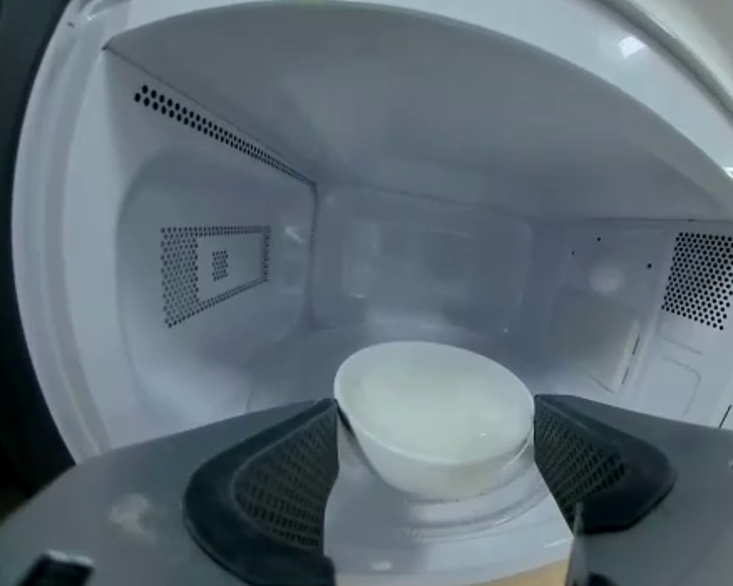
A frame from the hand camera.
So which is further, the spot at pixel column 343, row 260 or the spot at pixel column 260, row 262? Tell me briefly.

The spot at pixel column 343, row 260 is further away.

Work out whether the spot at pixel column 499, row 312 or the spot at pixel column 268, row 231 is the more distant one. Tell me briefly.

It would be the spot at pixel column 499, row 312.

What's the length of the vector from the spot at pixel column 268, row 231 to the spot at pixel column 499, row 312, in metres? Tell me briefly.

~0.278 meters

